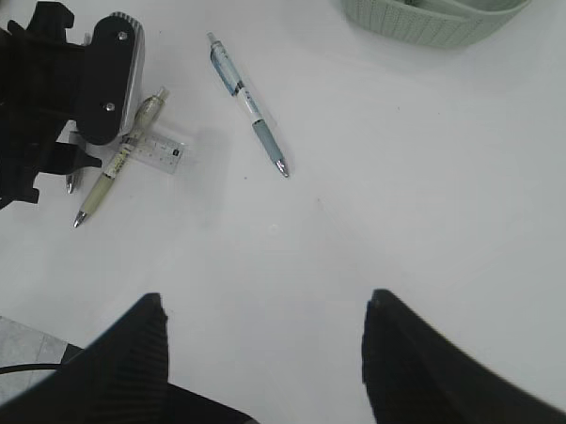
<question>the 3d offset from hand to the light-blue pen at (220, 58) in hand frame
No need to be exact.</question>
<answer>3 cm left, 2 cm up and 34 cm forward to get there.</answer>
